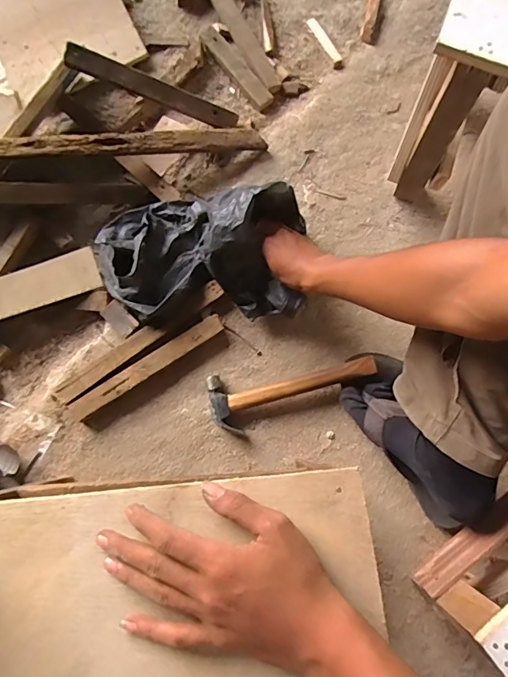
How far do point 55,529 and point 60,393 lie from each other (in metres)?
0.357

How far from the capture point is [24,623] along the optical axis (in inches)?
12.87

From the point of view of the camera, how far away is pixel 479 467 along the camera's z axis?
1.632 feet

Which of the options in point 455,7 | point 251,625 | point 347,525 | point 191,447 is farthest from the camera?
point 191,447

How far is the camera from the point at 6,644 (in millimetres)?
324

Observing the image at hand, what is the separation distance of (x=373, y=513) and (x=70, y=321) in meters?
0.548

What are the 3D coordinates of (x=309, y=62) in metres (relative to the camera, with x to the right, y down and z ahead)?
(0.100, -0.496, 0.801)

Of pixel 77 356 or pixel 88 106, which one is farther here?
pixel 88 106

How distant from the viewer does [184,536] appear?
0.309 metres

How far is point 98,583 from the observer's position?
0.331 metres

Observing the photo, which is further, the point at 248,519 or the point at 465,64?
the point at 465,64

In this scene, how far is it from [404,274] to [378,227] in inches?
13.56

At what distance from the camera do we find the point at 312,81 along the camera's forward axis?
794mm

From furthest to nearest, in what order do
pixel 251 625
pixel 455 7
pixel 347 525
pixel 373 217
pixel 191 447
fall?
pixel 373 217 > pixel 191 447 > pixel 455 7 > pixel 347 525 > pixel 251 625

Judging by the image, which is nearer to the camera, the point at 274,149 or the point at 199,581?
the point at 199,581

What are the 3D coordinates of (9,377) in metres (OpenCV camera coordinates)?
(-0.383, 0.061, 0.699)

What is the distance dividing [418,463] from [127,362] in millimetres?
428

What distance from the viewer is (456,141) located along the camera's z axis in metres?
0.650

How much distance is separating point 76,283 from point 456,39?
585 mm

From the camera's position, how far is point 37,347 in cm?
70.9

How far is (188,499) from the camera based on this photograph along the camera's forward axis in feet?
1.131

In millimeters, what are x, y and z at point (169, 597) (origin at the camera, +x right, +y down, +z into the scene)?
(-59, 181, 312)

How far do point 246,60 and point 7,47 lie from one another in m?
0.416
